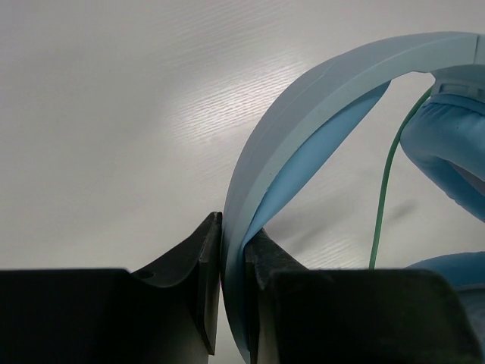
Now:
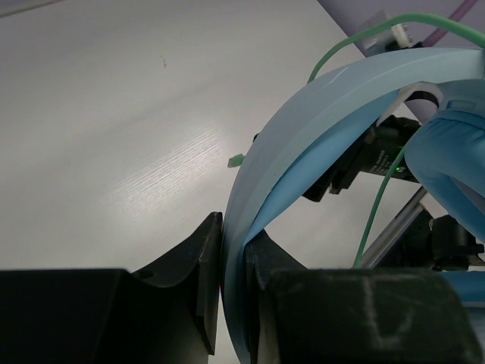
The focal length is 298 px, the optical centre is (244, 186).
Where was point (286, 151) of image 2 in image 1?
moved
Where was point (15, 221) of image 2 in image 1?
[30, 104]
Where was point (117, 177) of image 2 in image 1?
[167, 74]
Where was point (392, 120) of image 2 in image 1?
moved
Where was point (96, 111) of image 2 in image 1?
out of view
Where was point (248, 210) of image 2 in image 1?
moved
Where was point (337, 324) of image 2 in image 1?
on the gripper
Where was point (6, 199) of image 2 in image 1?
[22, 73]
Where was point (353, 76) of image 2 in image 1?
moved
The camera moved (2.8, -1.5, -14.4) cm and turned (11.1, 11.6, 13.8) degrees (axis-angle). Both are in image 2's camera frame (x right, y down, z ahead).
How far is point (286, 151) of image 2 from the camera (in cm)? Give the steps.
In image 1: it moved, so can't triangulate
Estimated depth ≈ 9.9 cm
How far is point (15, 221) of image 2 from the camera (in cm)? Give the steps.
In image 1: (30, 104)
Lens distortion: small
With the camera's turn undone = (30, 104) rotated by (-11.1, -11.6, -13.8) degrees = (-82, 223)
Parallax in x = -82 - 15 = -97 px
Pixels from centre = -82 - 244 = -326 px
Depth = (focal length · move right - pixels from centre · move ahead) / parallax = (298 · 2.8 - (-326) · (-14.4)) / (-97) = (834.4 - 4694.4) / (-97) = -3860 / (-97) = 39.8 cm
